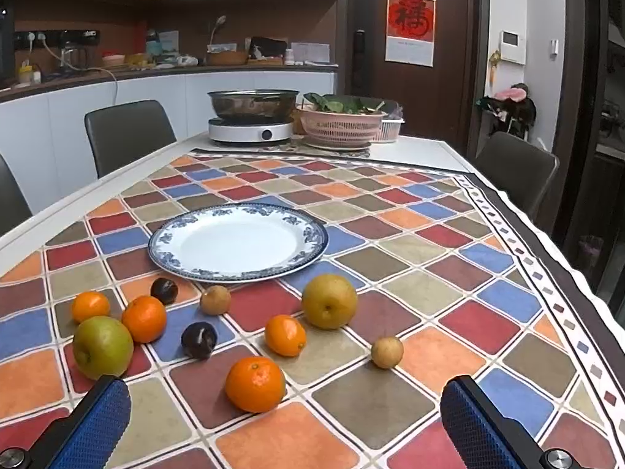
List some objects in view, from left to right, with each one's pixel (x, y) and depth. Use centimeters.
1. dark gray chair: [119, 135], 100.3 cm
2. orange tangerine: [144, 317], 28.6 cm
3. blue and white plate: [242, 242], 46.3 cm
4. metal pot: [255, 106], 92.3 cm
5. orange tangerine: [255, 384], 23.0 cm
6. green pear: [329, 301], 30.2 cm
7. pink plastic basket: [344, 130], 89.9 cm
8. pink plastic basket: [390, 130], 110.8 cm
9. dark gray chair: [519, 168], 75.9 cm

